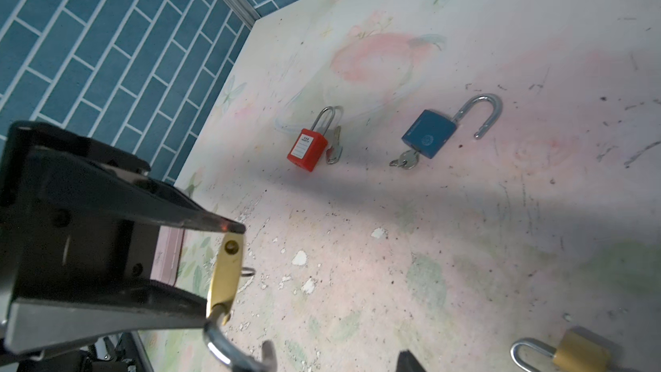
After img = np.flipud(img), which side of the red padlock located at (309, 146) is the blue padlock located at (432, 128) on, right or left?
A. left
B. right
B
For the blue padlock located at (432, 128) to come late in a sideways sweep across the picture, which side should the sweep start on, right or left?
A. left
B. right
A
